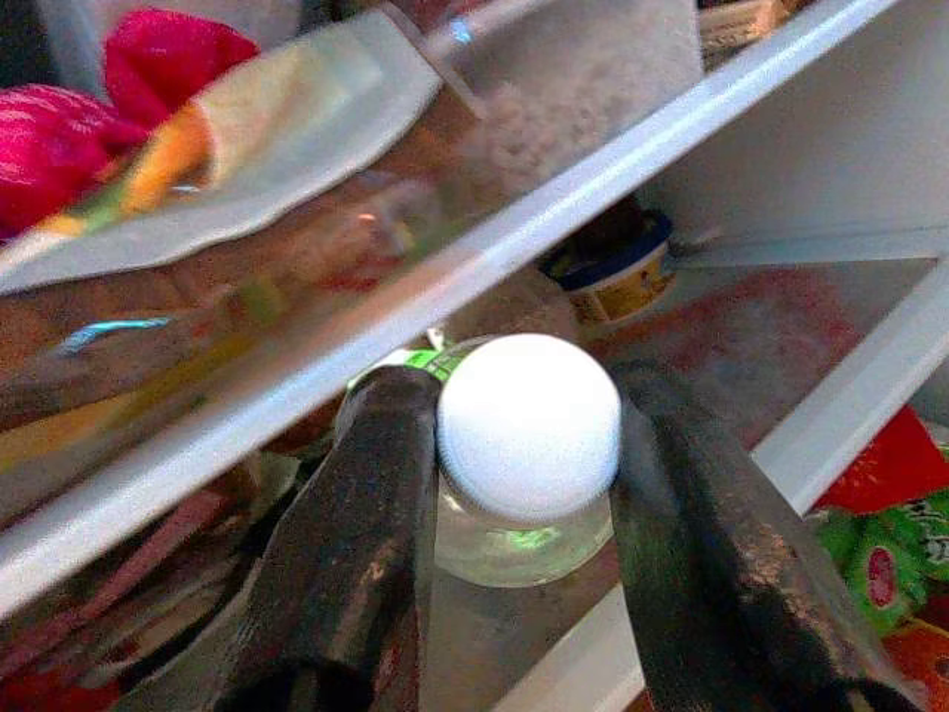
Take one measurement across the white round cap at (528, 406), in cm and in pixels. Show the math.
Real size ≈ 2.8 cm
Edge pixels: (528, 334), (528, 524)
Size in pixels = 524 - 334 = 190 px
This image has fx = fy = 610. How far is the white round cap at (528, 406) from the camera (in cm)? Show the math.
Distance from the camera = focal length * real size / size in pixels = 610 * 2.8 / 190 = 9.0 cm
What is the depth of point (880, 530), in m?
0.312
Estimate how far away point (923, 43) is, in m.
0.300
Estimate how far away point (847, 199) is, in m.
0.372
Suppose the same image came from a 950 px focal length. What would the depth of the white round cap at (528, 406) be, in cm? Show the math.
Distance from the camera = focal length * real size / size in pixels = 950 * 2.8 / 190 = 14.0 cm
